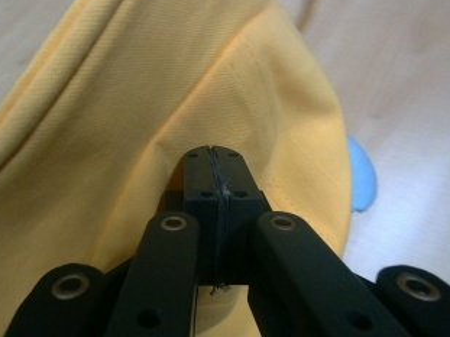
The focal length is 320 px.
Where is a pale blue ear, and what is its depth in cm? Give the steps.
Position in the image: (362, 169)
Edge pixels: (361, 148), (365, 210)
Span in the image = sqrt((365 - 361)**2 + (210 - 148)**2) = 62 px
Actual span ~ 3.6 cm
Depth = focal length * actual span / span in the image = 320 * 3.6 / 62 = 18.6 cm
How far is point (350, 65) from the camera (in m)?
0.204
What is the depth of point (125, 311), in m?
0.050
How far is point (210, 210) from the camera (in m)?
0.082
